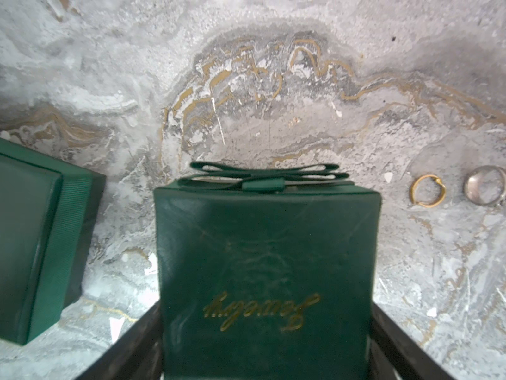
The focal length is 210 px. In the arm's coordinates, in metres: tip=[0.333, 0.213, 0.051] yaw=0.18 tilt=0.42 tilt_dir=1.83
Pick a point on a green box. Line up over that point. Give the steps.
Green box: pixel (36, 195)
Going straight down, the gripper lands at: (269, 268)
Gap right in the image: about -0.109 m
Gap up in the image: about 0.045 m
Image right, in the arm's axes = (cos(yaw), sin(yaw)) = (cos(0.18), sin(0.18)) = (0.984, 0.179)
Image up, in the arm's axes = (-sin(yaw), cos(yaw)) = (-0.179, 0.984)
Move = gap right * image right + gap up * image up = -0.109 * (0.984, 0.179) + 0.045 * (-0.179, 0.984) = (-0.115, 0.025) m
Target = tip + move = (0.333, 0.213) + (-0.115, 0.025) = (0.218, 0.238) m
Length of the move = sqrt((-0.115)^2 + 0.025^2) = 0.118 m
Lined up to begin with (within 0.02 m)? 0.118 >= 0.02, so no
